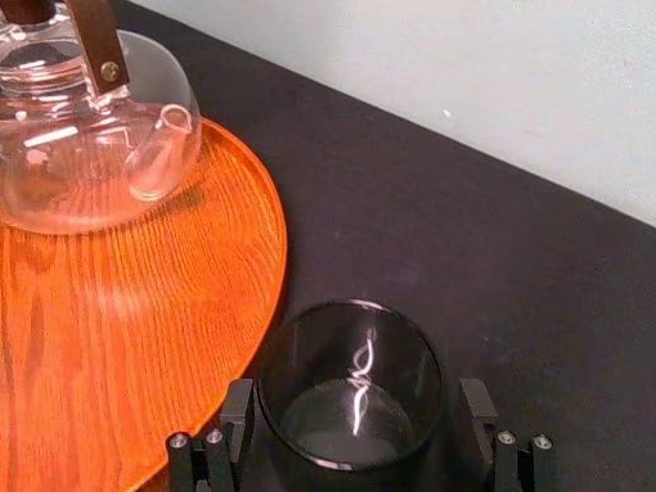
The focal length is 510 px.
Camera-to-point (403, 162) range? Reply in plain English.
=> I'd say 0.362 metres.
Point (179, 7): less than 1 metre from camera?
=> Yes.
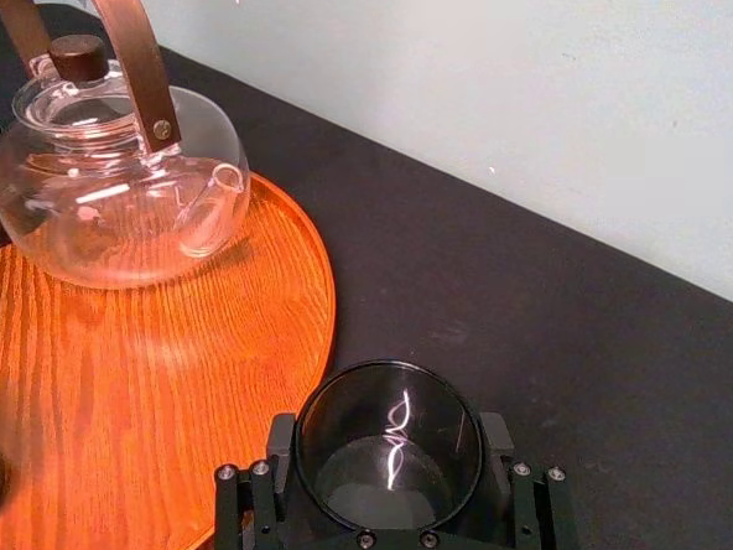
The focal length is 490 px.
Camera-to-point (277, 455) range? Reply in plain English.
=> I'd say 0.159 metres.
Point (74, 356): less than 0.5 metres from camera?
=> Yes.
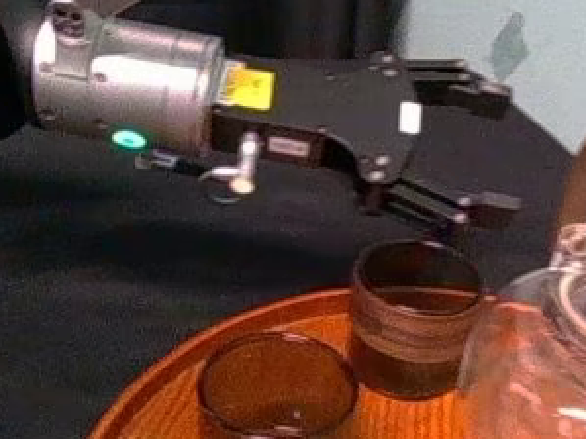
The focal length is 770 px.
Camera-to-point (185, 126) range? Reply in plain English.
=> I'd say 0.378 metres.
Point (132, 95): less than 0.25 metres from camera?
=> No.
